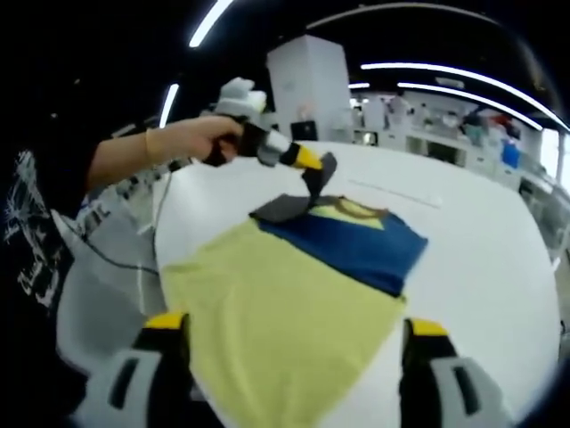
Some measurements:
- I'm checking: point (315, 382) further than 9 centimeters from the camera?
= Yes
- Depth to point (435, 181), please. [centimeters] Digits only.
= 50.3
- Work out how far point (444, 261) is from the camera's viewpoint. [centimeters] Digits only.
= 23.5
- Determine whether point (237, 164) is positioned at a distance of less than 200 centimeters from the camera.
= Yes
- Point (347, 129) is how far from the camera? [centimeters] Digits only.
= 245.0
